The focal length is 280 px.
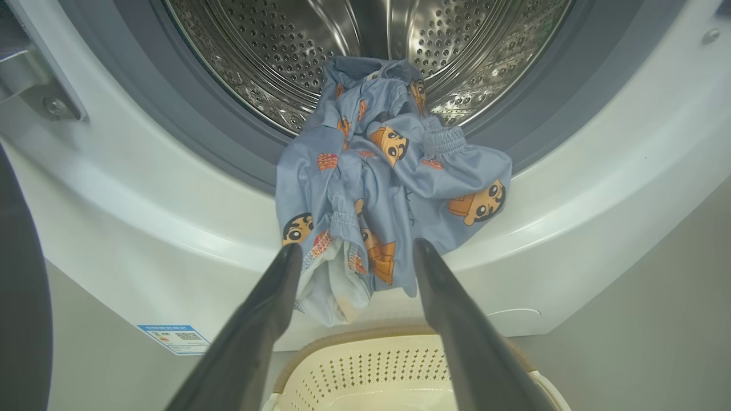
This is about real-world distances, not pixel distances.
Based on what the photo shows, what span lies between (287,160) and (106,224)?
14.2 centimetres

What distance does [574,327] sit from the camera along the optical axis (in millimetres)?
438

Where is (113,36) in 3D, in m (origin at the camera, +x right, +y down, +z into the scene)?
(-0.126, -0.083, 0.135)

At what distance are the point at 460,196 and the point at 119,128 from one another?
0.22 metres

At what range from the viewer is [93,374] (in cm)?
39.8

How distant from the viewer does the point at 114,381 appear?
0.39 metres

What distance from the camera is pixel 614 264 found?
0.930 ft

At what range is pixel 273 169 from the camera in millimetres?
209

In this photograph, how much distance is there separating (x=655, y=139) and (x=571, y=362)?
0.37 m

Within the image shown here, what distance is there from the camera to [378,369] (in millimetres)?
366

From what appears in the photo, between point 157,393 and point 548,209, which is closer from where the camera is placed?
point 548,209

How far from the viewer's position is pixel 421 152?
21.1 centimetres

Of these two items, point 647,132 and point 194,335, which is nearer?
point 647,132

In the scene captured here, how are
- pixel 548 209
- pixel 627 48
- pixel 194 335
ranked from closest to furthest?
pixel 627 48 → pixel 548 209 → pixel 194 335

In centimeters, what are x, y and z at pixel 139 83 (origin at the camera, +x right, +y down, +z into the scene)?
(-12.5, -6.5, 15.2)

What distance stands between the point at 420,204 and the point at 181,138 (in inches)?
6.57

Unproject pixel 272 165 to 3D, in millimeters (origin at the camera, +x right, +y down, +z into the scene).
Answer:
(-68, -25, 209)

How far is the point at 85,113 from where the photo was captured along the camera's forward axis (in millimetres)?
156

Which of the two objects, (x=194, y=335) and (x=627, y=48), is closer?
(x=627, y=48)

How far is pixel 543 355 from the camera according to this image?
1.351 ft

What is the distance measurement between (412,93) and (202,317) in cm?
34.1

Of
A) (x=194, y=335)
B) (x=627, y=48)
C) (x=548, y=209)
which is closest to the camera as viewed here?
(x=627, y=48)

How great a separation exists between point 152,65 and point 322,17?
32.9 centimetres
